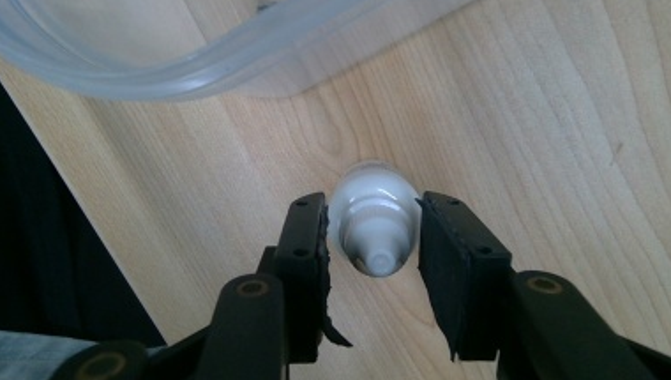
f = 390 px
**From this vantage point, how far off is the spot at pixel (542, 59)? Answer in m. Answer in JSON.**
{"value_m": 0.150}

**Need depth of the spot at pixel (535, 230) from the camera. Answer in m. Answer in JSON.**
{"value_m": 0.163}

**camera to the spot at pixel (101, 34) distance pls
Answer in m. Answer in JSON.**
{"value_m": 0.160}

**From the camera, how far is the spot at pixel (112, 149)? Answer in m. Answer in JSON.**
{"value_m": 0.168}

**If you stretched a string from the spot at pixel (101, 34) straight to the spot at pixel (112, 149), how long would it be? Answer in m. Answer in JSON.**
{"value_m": 0.047}

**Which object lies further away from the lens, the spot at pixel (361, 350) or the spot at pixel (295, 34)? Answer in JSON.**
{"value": "spot at pixel (361, 350)"}

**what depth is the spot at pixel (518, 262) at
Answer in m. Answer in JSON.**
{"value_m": 0.166}

